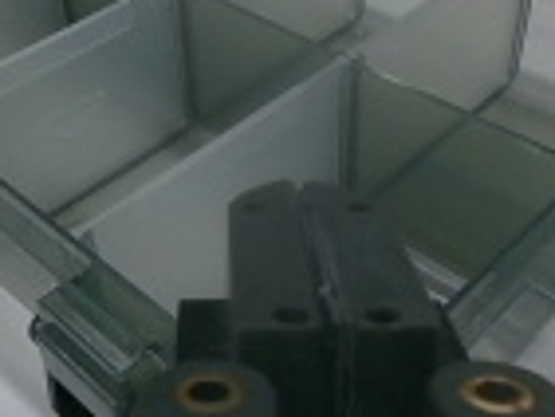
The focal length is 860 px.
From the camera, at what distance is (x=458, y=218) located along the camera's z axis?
0.521 ft

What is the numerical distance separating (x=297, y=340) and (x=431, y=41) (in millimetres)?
114

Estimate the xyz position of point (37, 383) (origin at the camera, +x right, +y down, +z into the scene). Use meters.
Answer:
(-0.045, 0.032, 0.156)

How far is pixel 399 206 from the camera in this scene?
0.553 ft

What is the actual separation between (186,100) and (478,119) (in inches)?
3.13

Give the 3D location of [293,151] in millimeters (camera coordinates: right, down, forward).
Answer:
(3, -10, 156)

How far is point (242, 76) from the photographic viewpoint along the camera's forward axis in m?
0.18

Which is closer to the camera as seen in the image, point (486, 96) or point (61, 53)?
point (61, 53)

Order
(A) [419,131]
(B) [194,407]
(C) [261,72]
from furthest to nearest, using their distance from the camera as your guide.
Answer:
(C) [261,72] > (A) [419,131] > (B) [194,407]

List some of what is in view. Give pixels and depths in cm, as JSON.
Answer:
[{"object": "compartment box", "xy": [179, 68], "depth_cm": 19.5}]

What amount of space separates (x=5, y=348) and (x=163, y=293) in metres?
0.05

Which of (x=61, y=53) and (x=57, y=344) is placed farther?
(x=61, y=53)

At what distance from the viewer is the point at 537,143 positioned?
13.9 centimetres

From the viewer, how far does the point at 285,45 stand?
0.557 feet

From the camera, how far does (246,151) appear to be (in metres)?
0.14

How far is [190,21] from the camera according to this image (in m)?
0.19

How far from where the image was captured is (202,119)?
0.20m

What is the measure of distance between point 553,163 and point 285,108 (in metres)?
0.04
